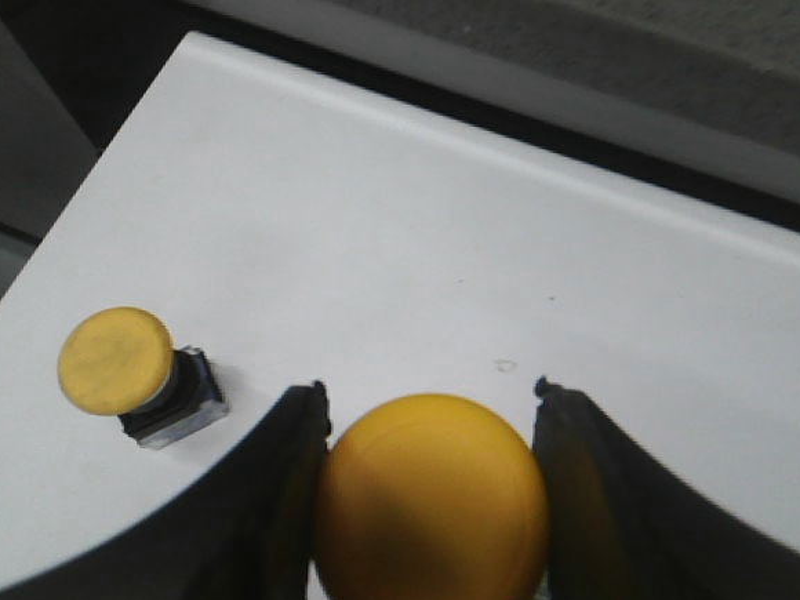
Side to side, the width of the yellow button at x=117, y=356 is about 4 cm.
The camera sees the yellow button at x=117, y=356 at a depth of 23 cm.
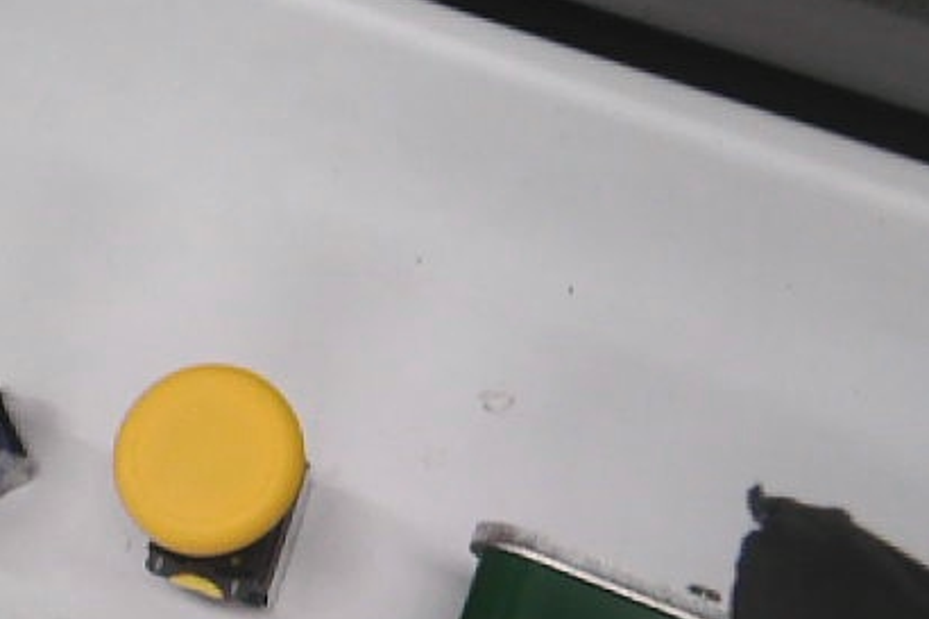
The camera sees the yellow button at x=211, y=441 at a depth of 22 cm.
